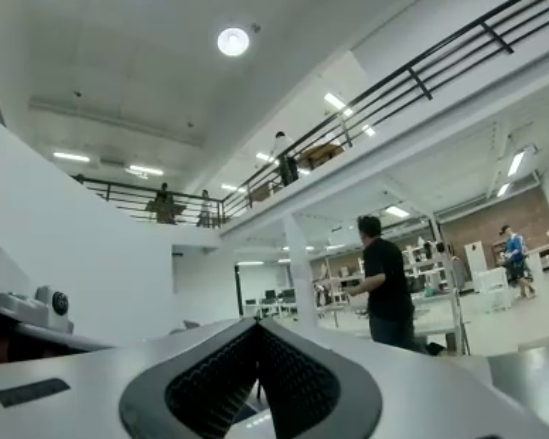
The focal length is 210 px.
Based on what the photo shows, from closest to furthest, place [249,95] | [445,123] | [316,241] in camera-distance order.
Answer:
[445,123] → [249,95] → [316,241]

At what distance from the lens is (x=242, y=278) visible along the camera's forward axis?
21.015ft

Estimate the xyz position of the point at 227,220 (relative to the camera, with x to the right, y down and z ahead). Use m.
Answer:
(-1.252, 0.022, 5.563)

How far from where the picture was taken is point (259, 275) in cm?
688.1

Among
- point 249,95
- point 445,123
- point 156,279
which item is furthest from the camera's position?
point 249,95

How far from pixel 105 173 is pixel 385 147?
23.157 ft

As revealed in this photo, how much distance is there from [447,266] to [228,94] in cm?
520.3

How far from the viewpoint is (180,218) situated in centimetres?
483.2

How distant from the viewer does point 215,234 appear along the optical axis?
517.1cm

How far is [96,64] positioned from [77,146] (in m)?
2.67

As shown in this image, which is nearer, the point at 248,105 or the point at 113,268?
the point at 113,268

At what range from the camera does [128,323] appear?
2170 mm

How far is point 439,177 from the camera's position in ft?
11.20

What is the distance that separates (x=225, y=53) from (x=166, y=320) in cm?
426.6

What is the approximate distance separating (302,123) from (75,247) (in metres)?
5.21

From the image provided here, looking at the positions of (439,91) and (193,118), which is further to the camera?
(193,118)

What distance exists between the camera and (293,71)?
3727 mm

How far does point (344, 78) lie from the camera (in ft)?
12.79

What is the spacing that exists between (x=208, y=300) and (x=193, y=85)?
5280 millimetres

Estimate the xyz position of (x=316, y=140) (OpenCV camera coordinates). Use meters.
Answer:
(0.736, -1.360, 3.576)

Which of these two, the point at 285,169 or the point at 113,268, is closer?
the point at 113,268

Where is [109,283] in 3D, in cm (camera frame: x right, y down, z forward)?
(-202.7, 81.3, 216.6)

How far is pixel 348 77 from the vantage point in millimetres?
3856
